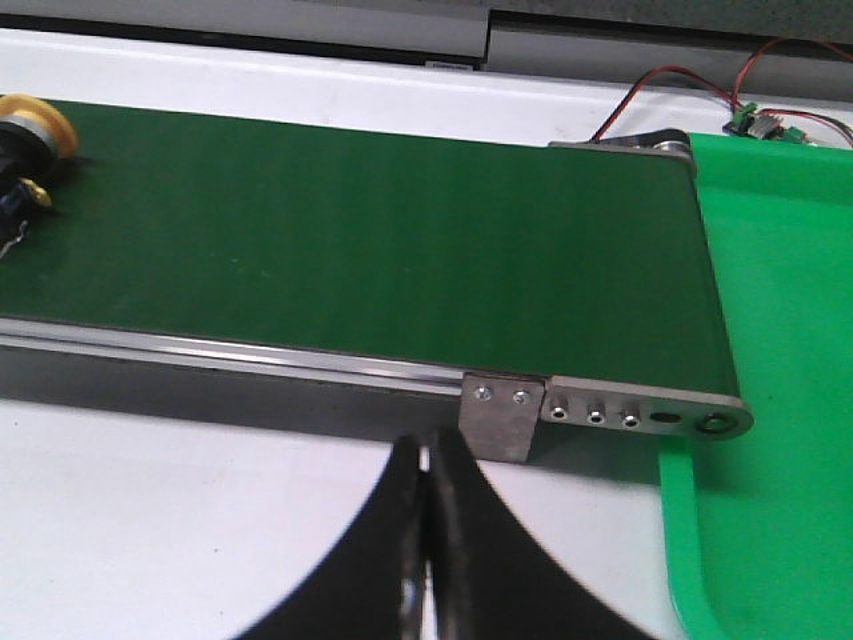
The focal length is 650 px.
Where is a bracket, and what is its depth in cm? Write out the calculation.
Position in the image: (503, 415)
Opposite edges: (459, 413), (537, 423)
Size in the image = sqrt((537 - 459)^2 + (423 - 413)^2) = 79 px
Actual size: about 3.4 cm
Depth = focal length * actual size / size in the image = 650 * 3.4 / 79 = 28.0 cm
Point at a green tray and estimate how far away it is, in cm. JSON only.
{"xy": [785, 332], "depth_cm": 36.4}
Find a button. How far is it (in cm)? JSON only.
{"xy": [27, 147], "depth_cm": 31.1}
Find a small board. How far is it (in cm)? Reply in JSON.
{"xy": [745, 112], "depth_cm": 47.8}
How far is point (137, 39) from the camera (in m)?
0.55
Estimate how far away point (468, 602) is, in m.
0.07
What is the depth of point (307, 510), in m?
0.30
